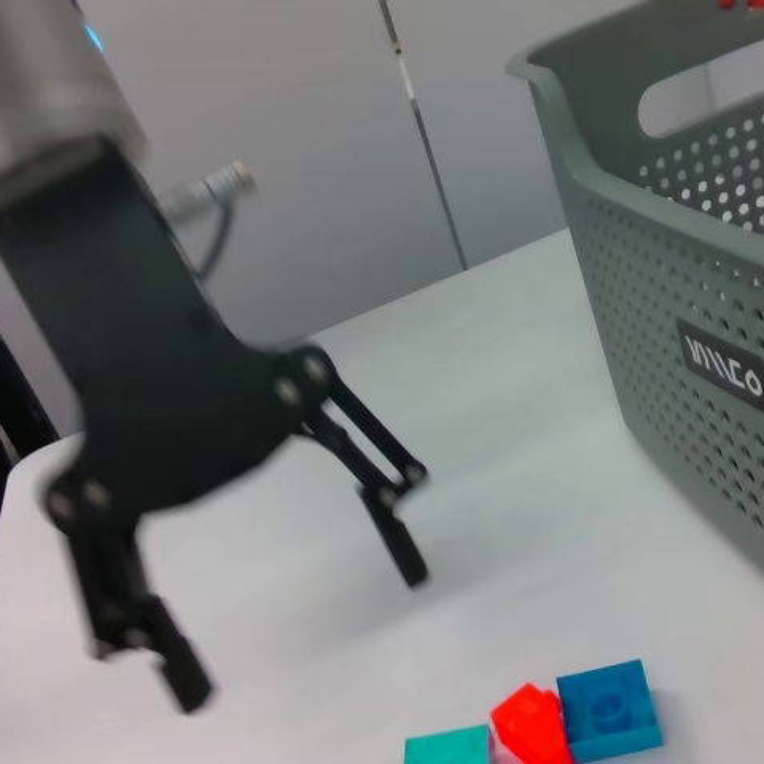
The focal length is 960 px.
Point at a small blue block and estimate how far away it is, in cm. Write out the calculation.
Pixel: (608, 707)
Edges: (563, 723), (651, 702)
Span in the image = √((651 - 563)² + (723 - 702)²) = 90 px
Real span ≈ 3.1 cm
Distance = focal length · real span / span in the image = 960 · 3.1 / 90 = 33.1 cm
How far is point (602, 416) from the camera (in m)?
0.504
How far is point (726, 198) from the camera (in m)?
0.493
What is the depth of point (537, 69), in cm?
37.9
